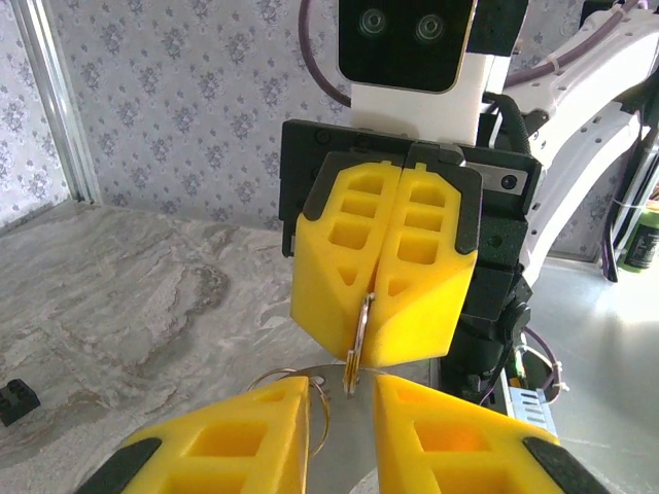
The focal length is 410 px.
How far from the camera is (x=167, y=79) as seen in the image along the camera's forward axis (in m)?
0.720

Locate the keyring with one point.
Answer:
(356, 348)

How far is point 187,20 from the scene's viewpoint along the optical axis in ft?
2.175

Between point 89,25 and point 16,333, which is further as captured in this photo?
point 89,25

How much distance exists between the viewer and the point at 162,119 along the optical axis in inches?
29.95

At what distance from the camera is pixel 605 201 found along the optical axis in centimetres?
66.6

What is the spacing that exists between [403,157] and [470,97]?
3.5 cm

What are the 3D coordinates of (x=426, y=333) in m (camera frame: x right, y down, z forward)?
(0.024, 0.023, 0.106)

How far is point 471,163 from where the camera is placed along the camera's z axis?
0.158 m

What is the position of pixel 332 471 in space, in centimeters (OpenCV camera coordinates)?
(-0.2, 20.2, 36.1)

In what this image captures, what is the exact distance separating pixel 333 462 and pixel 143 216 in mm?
583

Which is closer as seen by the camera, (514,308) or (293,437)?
(293,437)

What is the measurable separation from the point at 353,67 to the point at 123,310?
508 mm

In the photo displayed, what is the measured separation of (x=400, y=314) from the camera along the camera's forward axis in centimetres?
9.5

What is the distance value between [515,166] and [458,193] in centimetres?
4.7

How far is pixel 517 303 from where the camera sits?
15.67 inches

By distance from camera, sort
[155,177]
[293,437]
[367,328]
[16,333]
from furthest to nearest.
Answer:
[155,177] > [16,333] > [367,328] > [293,437]

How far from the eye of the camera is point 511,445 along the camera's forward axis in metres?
0.061
